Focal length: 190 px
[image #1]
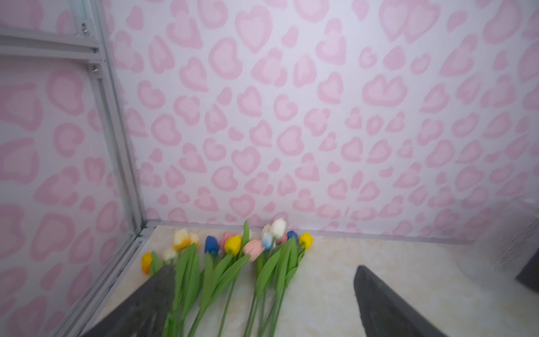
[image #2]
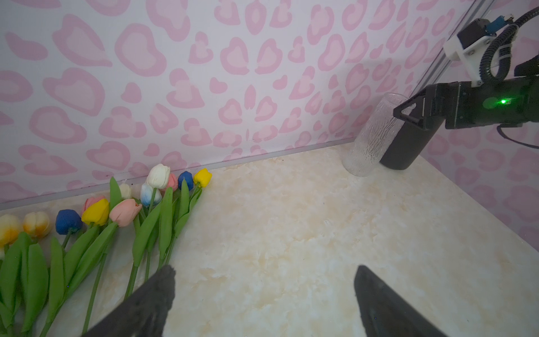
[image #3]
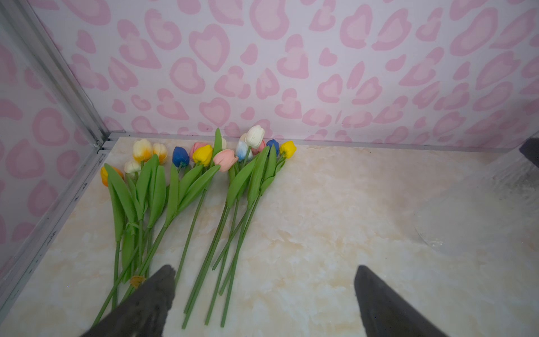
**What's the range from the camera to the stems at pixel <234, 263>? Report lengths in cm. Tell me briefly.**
Maybe 29.5 centimeters.

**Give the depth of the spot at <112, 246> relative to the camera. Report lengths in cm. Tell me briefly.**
Somewhere near 30.2 centimeters.

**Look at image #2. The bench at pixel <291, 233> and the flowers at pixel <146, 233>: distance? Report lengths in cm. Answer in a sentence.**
They're about 26.8 centimeters apart.

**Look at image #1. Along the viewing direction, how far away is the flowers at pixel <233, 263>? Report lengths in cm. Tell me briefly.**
Estimated at 40.9 centimeters.

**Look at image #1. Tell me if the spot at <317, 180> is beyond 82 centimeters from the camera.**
no

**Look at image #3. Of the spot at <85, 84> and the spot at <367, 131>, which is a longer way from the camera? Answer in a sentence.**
That would be the spot at <367, 131>.

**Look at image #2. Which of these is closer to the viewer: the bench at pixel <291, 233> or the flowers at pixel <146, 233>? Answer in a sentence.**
That would be the flowers.

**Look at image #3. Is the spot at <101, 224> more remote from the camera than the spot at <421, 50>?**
no

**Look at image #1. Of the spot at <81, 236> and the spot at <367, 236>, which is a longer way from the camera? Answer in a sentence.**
The spot at <367, 236> is more distant.

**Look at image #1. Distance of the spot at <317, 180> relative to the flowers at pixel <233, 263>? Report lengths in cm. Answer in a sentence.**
It comes to 28.3 centimeters.

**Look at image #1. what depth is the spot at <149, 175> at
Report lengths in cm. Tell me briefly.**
About 49.4 centimeters.

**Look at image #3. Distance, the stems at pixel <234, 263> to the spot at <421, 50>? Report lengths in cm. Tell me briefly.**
Around 51.3 centimeters, point to point.

